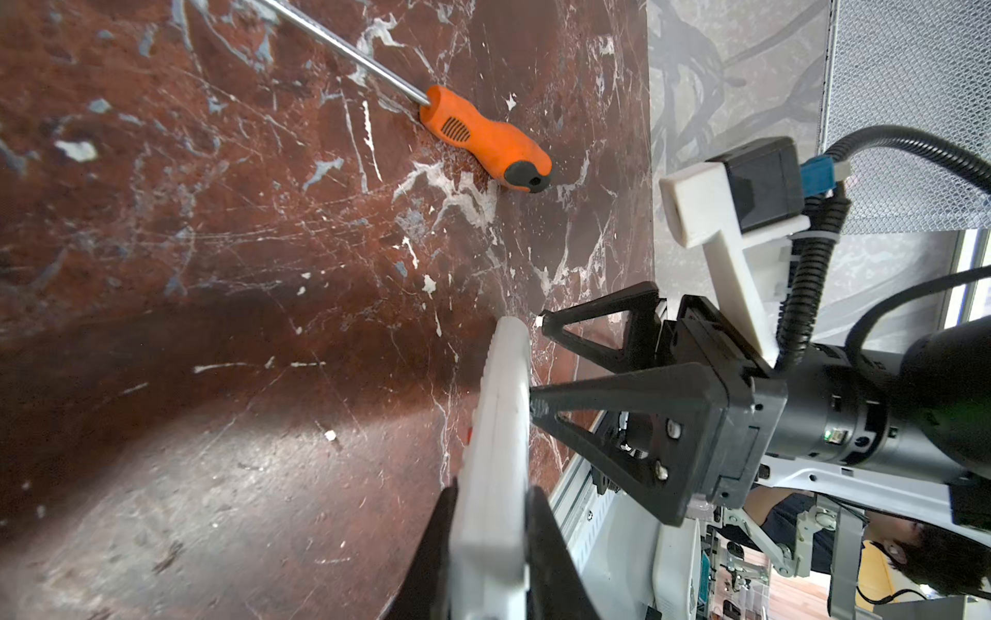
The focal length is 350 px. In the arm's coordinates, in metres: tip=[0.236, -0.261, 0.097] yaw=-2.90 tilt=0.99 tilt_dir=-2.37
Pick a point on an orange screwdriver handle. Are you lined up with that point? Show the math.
Orange screwdriver handle: at (511, 156)
Going straight down, the gripper lands at: (321, 435)
Error right in the picture ≈ 0.099 m
Error up in the picture ≈ 0.132 m
Picture right, in the arm's axes = (cos(yaw), sin(yaw)) = (cos(-2.90), sin(-2.90)) = (-0.971, -0.239)
Picture up, in the arm's axes = (-sin(yaw), cos(yaw)) = (0.239, -0.971)
Move = error right * picture right + error up * picture up = 0.099 * (-0.971, -0.239) + 0.132 * (0.239, -0.971) = (-0.065, -0.152) m
Goal = tip + move = (0.236, -0.261) + (-0.065, -0.152) = (0.171, -0.413) m
Distance to move = sqrt((-0.065)^2 + (-0.152)^2) = 0.165 m
Lined up (within 0.02 m)? 0.165 >= 0.02, so no
